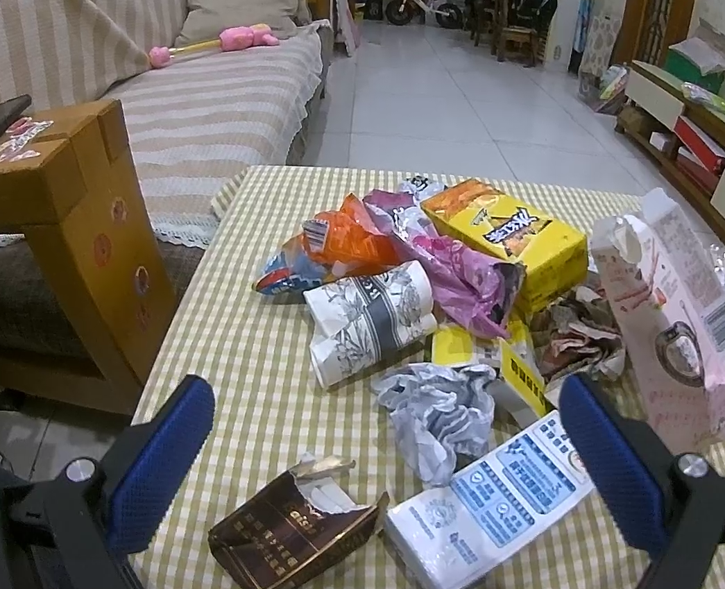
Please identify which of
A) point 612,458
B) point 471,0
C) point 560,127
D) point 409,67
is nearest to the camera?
point 612,458

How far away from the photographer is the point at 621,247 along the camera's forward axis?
0.631 ft

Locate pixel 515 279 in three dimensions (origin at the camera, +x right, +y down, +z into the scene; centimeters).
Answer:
(8.4, -0.7, 22.7)

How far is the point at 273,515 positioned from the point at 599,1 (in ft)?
11.432

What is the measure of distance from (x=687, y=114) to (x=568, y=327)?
1.746 metres

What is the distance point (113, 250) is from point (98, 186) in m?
0.052

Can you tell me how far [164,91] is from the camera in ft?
2.915

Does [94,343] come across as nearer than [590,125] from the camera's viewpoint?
Yes

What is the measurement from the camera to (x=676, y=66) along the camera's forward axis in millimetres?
1471

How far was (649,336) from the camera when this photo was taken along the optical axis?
197mm

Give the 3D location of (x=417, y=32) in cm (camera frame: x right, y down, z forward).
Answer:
(49.5, -247.1, 347.6)

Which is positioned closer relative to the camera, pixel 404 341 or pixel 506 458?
pixel 506 458

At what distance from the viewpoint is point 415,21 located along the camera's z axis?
12.214 feet

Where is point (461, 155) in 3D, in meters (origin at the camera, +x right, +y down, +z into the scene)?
(0.368, -0.518, 1.504)

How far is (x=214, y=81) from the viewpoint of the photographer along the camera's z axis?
0.928 m

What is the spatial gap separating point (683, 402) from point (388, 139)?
1.547 meters

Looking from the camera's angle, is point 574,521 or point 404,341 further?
point 404,341

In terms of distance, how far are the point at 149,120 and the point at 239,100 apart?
0.197m

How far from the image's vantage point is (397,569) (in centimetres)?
18.7

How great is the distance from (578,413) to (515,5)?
3294mm

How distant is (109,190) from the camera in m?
0.274

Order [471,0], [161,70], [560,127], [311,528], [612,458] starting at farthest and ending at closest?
[471,0], [560,127], [161,70], [311,528], [612,458]

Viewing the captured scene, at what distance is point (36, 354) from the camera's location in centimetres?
51.0
